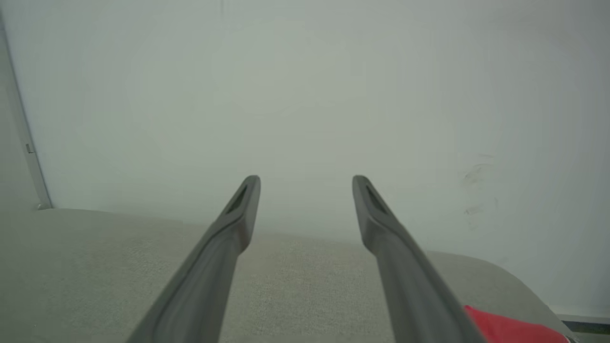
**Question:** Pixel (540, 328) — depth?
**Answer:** ~24.8 cm.

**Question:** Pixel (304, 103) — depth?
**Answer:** ~59.0 cm.

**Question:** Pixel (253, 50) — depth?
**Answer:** ~58.0 cm.

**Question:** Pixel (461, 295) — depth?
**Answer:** ~33.6 cm.

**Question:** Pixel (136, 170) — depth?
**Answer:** ~73.3 cm.

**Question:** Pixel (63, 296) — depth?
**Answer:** ~29.3 cm.

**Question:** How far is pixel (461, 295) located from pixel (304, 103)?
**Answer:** ~49.4 cm.

